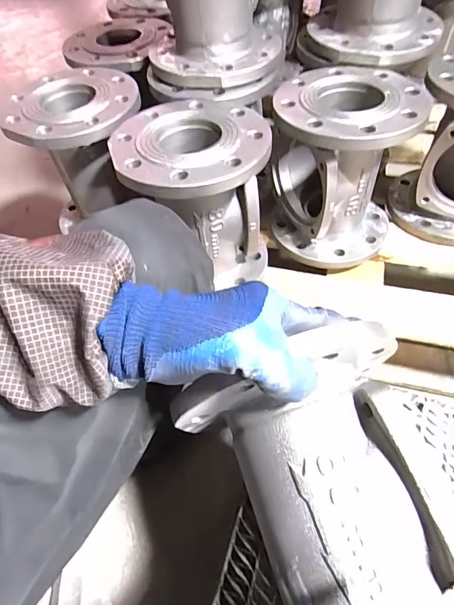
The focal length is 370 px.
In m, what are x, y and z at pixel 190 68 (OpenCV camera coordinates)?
(-0.050, -0.320, 0.509)

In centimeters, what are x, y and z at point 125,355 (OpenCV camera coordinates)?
(-5.9, 3.1, 21.6)

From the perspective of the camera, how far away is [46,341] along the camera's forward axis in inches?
8.28

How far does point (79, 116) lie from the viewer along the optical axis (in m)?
0.495

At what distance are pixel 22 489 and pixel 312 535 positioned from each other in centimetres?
20.5

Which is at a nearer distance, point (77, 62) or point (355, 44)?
point (355, 44)

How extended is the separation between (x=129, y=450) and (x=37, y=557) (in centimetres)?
10.3

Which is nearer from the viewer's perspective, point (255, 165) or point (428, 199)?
point (255, 165)

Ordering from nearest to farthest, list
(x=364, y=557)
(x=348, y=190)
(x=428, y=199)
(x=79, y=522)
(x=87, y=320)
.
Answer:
(x=87, y=320) < (x=364, y=557) < (x=79, y=522) < (x=348, y=190) < (x=428, y=199)

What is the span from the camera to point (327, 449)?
0.248m

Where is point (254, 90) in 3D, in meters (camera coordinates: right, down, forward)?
(0.038, -0.287, 0.504)

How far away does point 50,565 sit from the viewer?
0.308 meters

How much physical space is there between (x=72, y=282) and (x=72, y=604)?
535 millimetres

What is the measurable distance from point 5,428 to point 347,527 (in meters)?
0.234

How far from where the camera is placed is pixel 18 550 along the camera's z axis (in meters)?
0.280

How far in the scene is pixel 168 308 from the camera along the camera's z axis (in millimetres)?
220

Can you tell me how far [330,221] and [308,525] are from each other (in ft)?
1.385

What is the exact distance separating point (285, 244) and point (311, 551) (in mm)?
454

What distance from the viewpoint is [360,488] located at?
0.778 ft

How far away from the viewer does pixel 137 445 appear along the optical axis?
1.071ft

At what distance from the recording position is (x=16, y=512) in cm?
27.2

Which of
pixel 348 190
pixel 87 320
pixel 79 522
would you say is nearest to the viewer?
pixel 87 320

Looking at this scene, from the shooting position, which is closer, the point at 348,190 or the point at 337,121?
the point at 337,121
